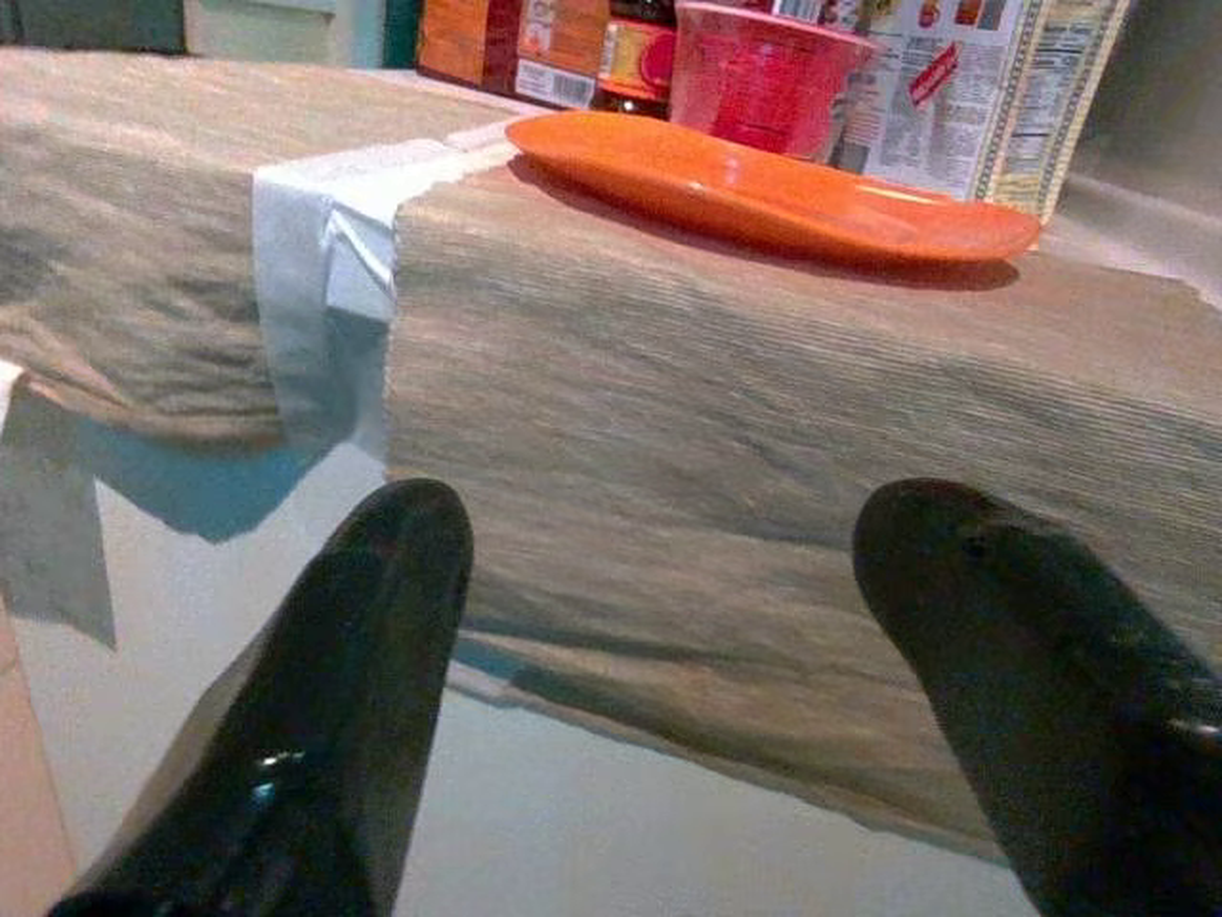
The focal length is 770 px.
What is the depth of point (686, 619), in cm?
25.7
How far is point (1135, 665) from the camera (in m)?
0.06
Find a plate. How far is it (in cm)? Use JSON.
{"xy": [825, 224], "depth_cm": 24.2}
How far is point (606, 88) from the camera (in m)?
0.55
